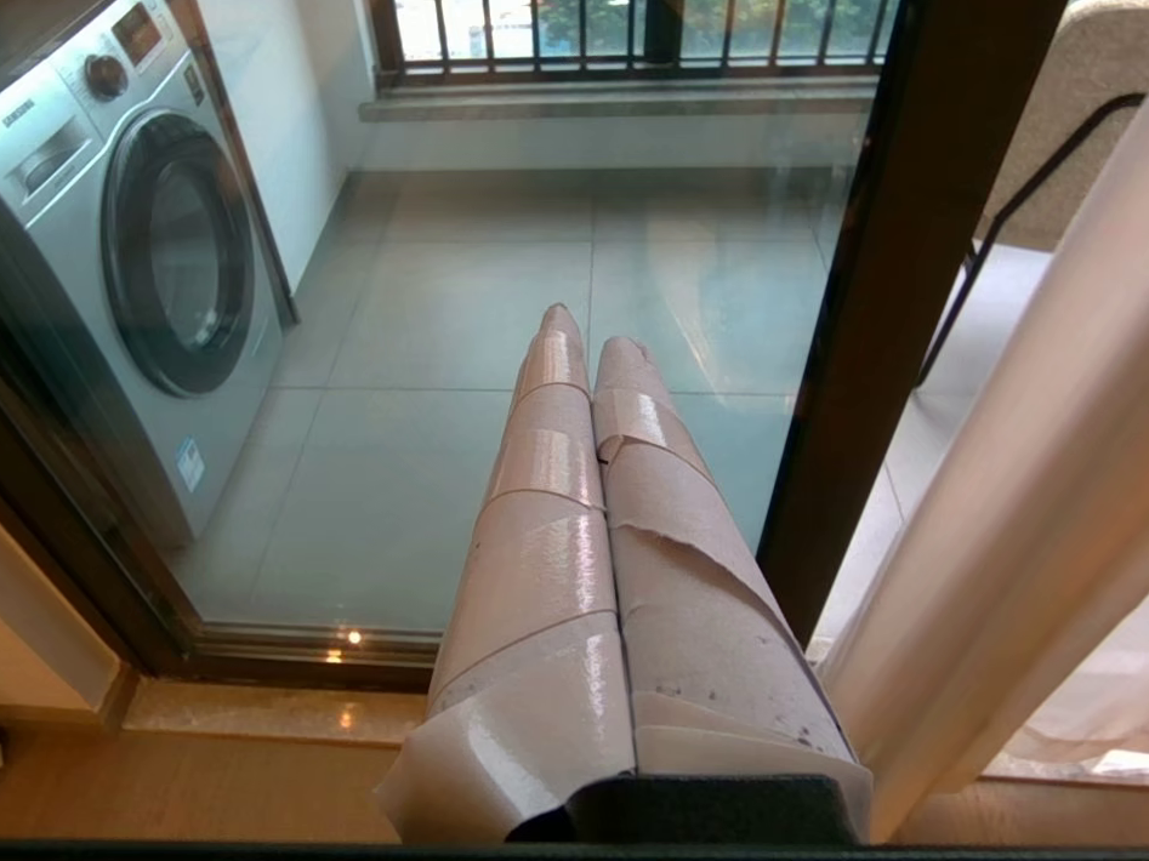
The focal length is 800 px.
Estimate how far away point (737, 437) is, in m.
0.777
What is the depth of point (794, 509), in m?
0.823
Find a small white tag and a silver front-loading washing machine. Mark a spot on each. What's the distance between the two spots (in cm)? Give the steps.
Small white tag: at (188, 458), depth ≈ 94.5 cm
Silver front-loading washing machine: at (69, 165), depth ≈ 66.8 cm
Gap across the image ≈ 25.7 cm
Depth gap = 94.5 − 66.8 = 27.7 cm
Total distance = √(gap across the image² + depth gap²) = √(25.7² + 27.7²) = 37.8 cm
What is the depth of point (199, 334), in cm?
80.6
